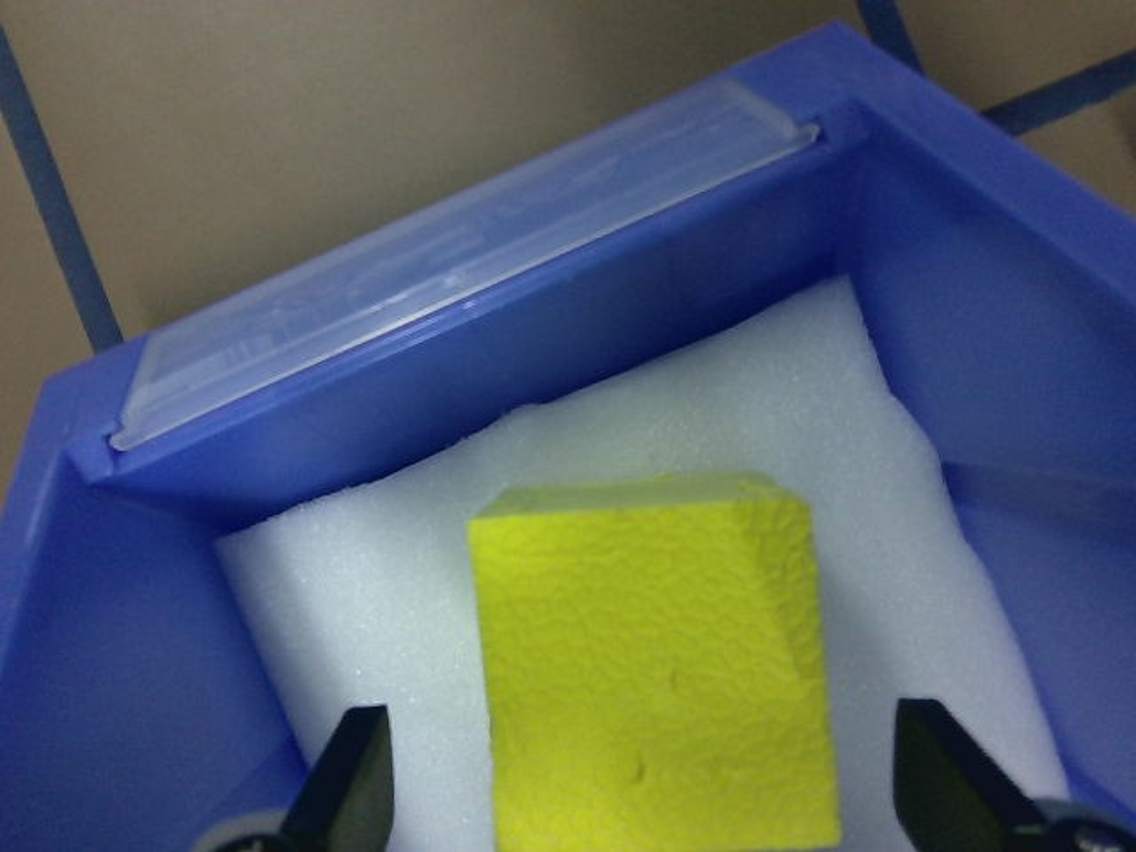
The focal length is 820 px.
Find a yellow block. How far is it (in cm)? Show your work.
Position in the image: (655, 666)
Opposite edges: (486, 684), (824, 655)
Size in the image = √((824 − 486)² + (684 − 655)²) = 339 px
Actual size ≈ 5.8 cm
Distance = focal length × actual size ÷ size in the image = 820 × 5.8 ÷ 339 = 14.0 cm
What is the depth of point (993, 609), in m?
0.196
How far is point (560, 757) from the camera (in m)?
0.141
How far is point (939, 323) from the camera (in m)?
0.165
